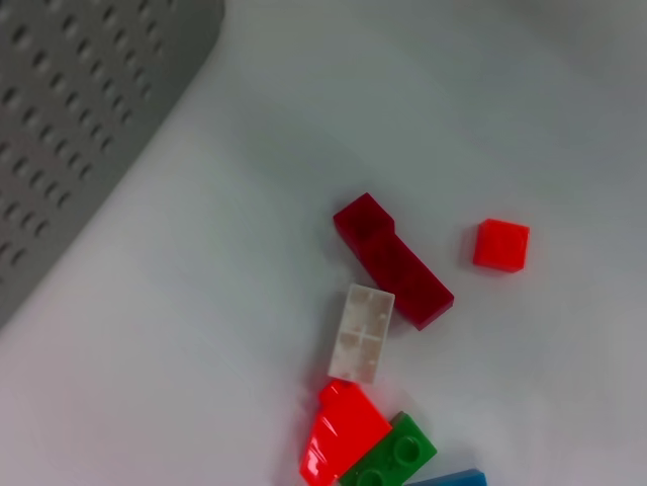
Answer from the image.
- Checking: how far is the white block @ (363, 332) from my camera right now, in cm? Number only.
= 20.6
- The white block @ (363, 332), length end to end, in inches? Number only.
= 1.2
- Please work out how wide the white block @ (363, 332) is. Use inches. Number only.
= 0.6
